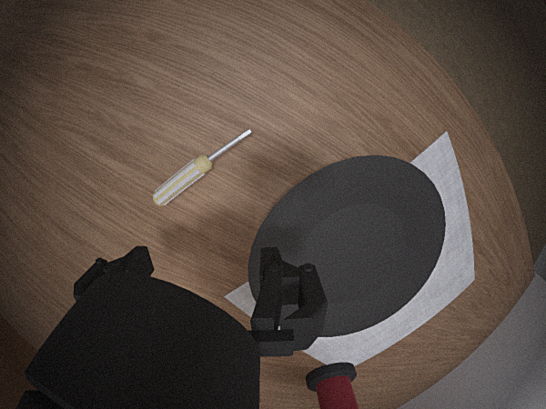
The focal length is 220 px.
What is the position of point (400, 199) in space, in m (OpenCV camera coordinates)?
(0.117, -0.005, 0.178)

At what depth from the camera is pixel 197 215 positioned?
0.184m

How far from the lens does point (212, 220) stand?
0.186 meters

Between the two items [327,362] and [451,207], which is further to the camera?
[327,362]

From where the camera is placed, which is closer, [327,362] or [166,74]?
[166,74]

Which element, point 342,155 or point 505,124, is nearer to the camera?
point 342,155

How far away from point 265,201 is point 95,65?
20.9 centimetres

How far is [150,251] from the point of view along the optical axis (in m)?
0.194

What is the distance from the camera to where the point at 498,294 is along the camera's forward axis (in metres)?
0.297

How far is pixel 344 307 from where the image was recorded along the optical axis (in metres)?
0.225

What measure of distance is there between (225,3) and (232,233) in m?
0.200

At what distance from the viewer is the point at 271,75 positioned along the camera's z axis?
0.485ft

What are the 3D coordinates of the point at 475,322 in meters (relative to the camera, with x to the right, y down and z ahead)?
(0.502, 0.289, 0.321)

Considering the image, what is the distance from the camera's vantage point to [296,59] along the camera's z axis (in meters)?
0.144

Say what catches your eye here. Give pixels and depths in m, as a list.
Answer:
- plate [358,238]: 0.195 m
- screwdriver [192,173]: 0.157 m

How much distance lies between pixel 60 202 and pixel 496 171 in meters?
0.546

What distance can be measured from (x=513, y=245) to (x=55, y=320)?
941 millimetres

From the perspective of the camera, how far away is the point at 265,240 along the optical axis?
0.572 ft
